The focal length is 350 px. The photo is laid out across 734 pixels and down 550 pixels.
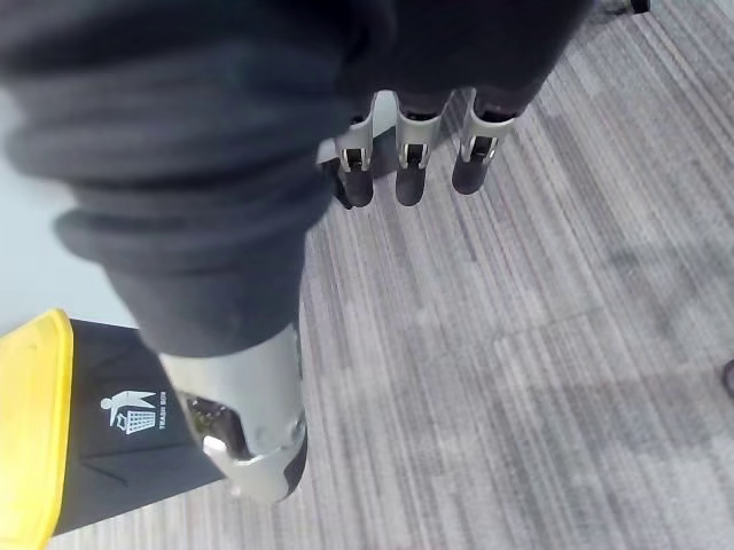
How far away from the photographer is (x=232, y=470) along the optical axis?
0.066 meters

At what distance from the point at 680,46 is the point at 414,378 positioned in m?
0.688

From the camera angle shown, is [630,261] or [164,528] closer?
[630,261]

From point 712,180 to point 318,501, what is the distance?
2.727ft

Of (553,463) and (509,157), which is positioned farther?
(509,157)

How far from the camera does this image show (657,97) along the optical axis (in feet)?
1.746

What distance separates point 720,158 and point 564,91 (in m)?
0.257

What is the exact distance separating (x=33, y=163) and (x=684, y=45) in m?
0.821

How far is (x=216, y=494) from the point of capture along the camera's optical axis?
82.4 centimetres

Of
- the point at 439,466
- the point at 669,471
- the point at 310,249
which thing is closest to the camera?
the point at 669,471

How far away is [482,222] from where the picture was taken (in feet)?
2.079

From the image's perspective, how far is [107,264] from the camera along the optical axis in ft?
0.147

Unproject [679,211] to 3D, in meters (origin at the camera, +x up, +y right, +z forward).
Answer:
(0.108, 0.457, 0.487)

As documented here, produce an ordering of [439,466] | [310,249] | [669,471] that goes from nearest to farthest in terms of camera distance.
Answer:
[669,471]
[439,466]
[310,249]

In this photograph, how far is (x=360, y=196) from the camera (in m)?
0.161

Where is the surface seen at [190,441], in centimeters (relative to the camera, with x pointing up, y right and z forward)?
(-30.8, -33.2, 69.0)

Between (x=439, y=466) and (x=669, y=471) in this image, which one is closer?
(x=669, y=471)

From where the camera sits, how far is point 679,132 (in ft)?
1.662

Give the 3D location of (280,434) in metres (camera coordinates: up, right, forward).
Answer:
(-0.028, -0.014, 0.065)

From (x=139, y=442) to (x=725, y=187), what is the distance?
0.976m

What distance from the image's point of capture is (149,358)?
2.173 feet

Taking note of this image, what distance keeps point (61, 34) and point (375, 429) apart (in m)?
0.686

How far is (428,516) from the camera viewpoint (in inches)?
22.34
